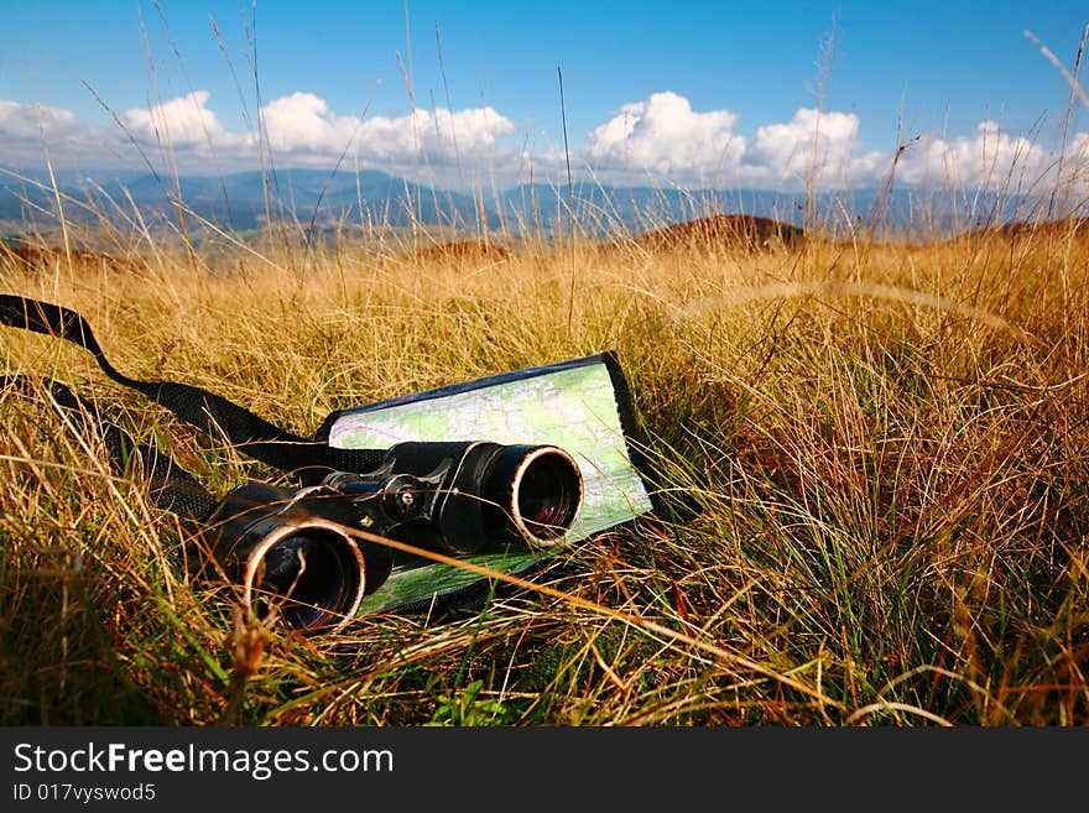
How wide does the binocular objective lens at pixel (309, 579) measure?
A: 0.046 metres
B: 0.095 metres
A
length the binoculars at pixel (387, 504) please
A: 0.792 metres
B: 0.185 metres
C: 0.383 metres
B
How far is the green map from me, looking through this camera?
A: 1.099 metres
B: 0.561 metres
B
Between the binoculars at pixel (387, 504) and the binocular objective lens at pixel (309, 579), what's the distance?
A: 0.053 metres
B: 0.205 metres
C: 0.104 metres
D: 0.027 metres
A
